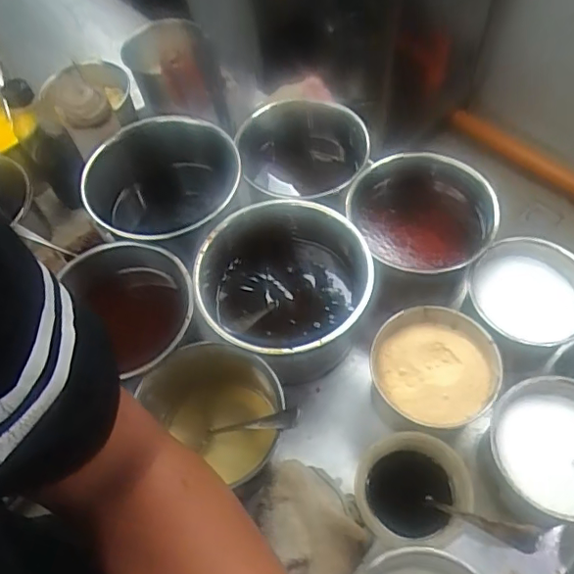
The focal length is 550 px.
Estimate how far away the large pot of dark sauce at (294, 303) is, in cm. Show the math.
Edges: (287, 199), (287, 384)
True size ≈ 20.2 cm
Size in the image = 384 - 199 = 185 px
Depth = focal length * true size / size in the image = 550 * 20.2 / 185 = 60.1 cm
